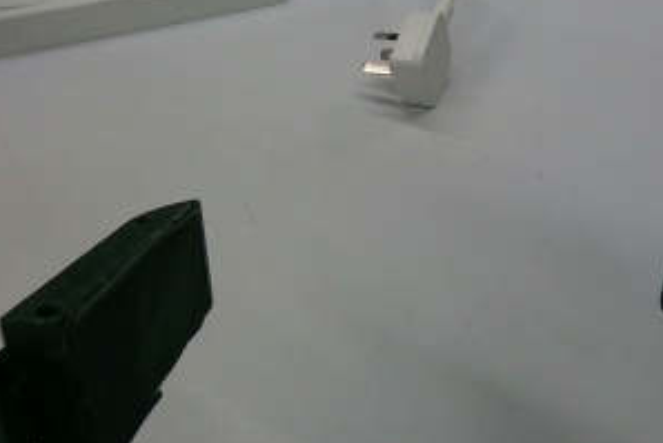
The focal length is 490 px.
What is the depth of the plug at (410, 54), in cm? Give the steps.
Real span ≈ 3.9 cm
Opposite edges: (398, 93), (425, 11)
Apparent span = √((425 − 398)² + (93 − 11)²) = 86 px
Depth = focal length × real span ÷ apparent span = 490 × 3.9 ÷ 86 = 22.2 cm
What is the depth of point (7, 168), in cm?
22.9
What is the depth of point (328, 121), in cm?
23.5
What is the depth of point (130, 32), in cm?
32.3
